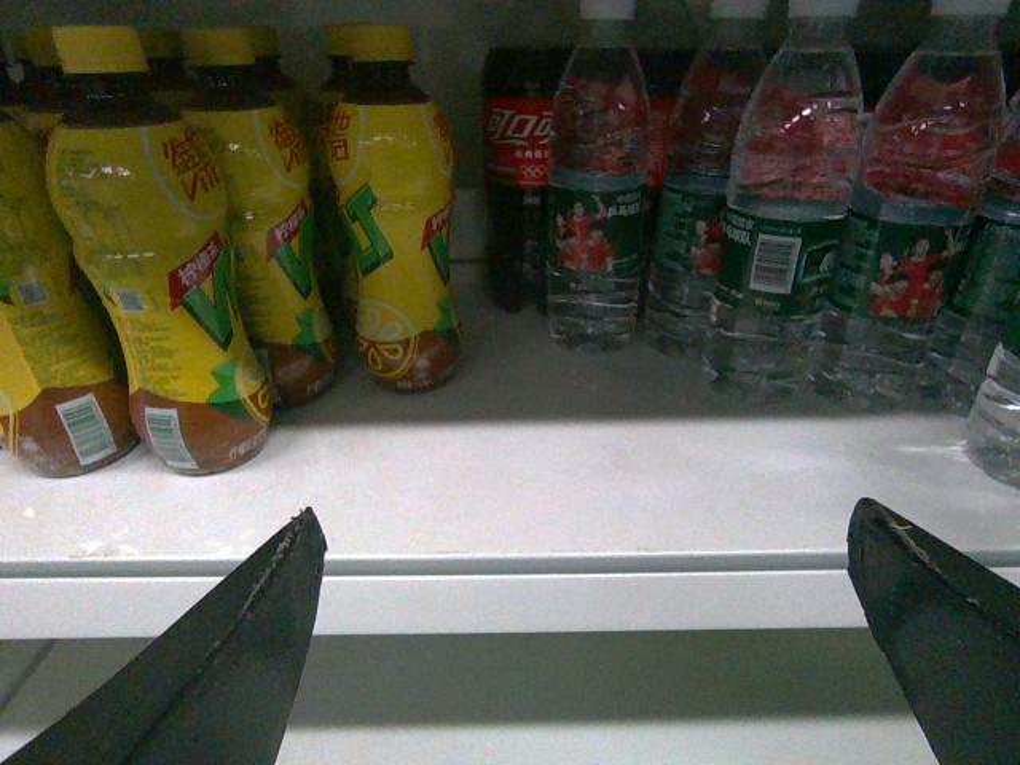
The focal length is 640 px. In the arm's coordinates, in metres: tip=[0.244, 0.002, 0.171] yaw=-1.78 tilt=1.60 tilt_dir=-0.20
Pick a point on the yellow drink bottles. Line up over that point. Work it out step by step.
Yellow drink bottles: pixel (160, 286)
Going straight down, the gripper lands: below the picture
Error right in the picture ≈ -0.169 m
Error up in the picture ≈ 0.188 m
Picture right, in the arm's axes = (cos(yaw), sin(yaw)) = (cos(-1.78), sin(-1.78)) = (-0.208, -0.978)
Picture up, in the arm's axes = (-sin(yaw), cos(yaw)) = (0.978, -0.208)
Move = error right × picture right + error up × picture up = -0.169 × (-0.208, -0.978) + 0.188 × (0.978, -0.208) = (0.219, 0.126) m
New position = tip + move = (0.244, 0.002) + (0.219, 0.126) = (0.463, 0.128) m
Length of the move = √(0.219² + 0.126²) = 0.253 m
Lined up before moving (within 0.02 m)? 0.253 ≥ 0.02, so no
